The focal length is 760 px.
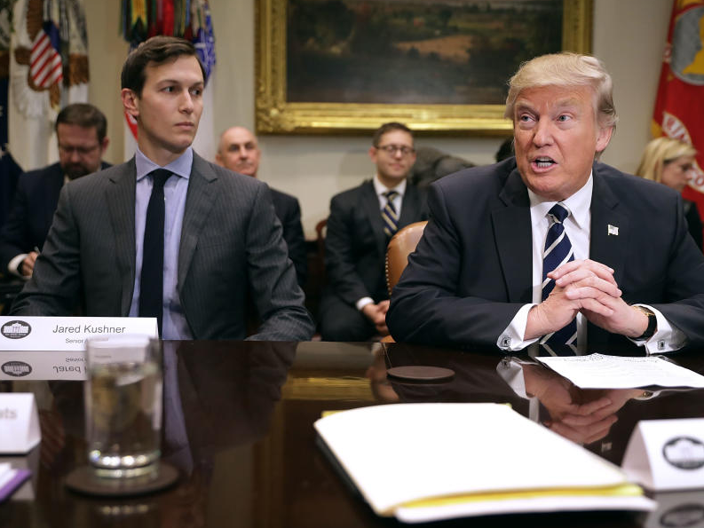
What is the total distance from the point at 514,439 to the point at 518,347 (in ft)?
2.76

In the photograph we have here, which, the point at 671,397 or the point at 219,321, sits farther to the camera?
the point at 219,321

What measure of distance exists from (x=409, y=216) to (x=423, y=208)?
4.5 inches

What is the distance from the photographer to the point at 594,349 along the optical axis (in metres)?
1.77

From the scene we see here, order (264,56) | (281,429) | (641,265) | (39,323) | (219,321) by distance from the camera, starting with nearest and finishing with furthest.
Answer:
(281,429)
(39,323)
(641,265)
(219,321)
(264,56)

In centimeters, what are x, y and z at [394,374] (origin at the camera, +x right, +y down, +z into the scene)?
(8, 20, 137)

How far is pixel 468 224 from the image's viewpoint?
6.66 ft

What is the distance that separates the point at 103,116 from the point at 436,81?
233cm

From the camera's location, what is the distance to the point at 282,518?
2.46ft

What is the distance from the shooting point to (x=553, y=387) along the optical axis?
4.21 feet

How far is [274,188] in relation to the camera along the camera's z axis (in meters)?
5.30

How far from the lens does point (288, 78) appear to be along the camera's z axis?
17.6 feet

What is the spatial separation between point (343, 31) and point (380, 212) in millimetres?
1510

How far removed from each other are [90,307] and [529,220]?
132cm

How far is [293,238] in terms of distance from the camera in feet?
15.1

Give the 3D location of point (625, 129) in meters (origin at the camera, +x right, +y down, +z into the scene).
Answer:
(2.02, -1.00, 5.58)

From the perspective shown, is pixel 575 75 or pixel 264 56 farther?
pixel 264 56

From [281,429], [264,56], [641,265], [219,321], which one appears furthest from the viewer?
[264,56]

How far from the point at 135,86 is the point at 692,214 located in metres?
3.30

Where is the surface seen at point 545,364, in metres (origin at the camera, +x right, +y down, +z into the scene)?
(0.38, 0.20, 1.48)

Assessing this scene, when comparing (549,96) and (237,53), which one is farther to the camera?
(237,53)

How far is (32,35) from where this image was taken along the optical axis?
4.84m

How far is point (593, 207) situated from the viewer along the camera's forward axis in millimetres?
2016
